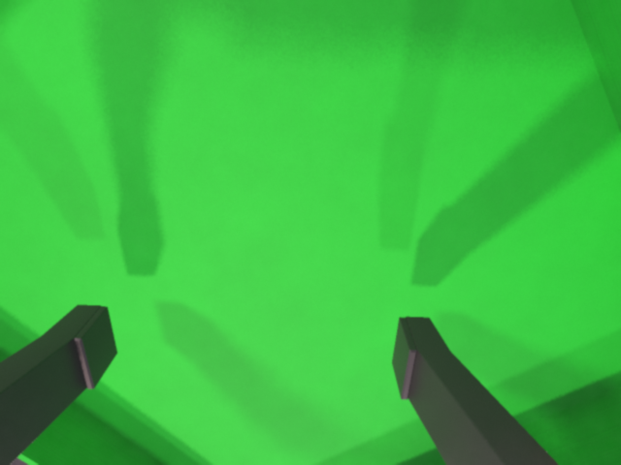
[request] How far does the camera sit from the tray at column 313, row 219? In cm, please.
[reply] roughly 13.9 cm
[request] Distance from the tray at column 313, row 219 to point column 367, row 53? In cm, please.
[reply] roughly 5.6 cm
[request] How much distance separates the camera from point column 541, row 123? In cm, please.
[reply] roughly 12.3 cm
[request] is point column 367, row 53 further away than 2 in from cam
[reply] yes
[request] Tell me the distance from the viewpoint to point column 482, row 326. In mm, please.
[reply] roughly 161 mm
